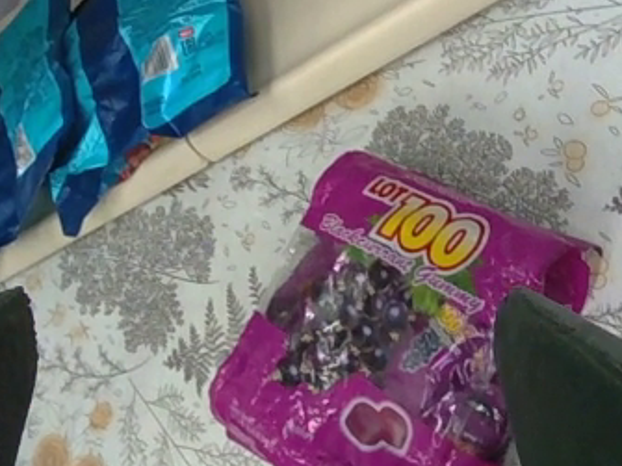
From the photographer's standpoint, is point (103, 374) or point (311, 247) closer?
point (311, 247)

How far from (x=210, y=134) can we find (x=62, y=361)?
0.204 m

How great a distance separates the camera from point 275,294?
40.7 centimetres

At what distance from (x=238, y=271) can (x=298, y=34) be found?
0.152 metres

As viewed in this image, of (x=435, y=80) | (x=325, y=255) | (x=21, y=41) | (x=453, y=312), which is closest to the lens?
(x=453, y=312)

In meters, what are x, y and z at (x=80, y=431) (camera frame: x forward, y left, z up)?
(0.546, 0.159, -0.136)

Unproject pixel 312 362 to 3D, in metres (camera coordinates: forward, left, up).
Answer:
(0.382, 0.000, -0.061)

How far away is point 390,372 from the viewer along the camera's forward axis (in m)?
0.362

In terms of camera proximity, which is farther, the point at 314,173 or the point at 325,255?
the point at 314,173

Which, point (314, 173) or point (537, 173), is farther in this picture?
point (314, 173)

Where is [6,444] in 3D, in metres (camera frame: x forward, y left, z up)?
(0.131, 0.051, -0.035)

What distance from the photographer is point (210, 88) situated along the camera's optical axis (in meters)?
0.468

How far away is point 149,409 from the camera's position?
0.517m

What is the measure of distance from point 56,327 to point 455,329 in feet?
1.142

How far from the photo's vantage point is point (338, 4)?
0.481 meters

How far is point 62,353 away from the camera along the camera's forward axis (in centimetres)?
57.7

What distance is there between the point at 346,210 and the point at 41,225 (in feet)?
0.931

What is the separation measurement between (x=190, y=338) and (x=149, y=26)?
20.0 cm

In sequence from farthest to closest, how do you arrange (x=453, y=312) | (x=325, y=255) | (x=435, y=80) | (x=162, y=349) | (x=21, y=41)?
1. (x=21, y=41)
2. (x=162, y=349)
3. (x=435, y=80)
4. (x=325, y=255)
5. (x=453, y=312)

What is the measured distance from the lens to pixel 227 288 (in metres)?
0.506

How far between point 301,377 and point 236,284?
0.430ft

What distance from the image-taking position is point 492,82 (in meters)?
0.442

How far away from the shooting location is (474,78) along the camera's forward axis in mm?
448
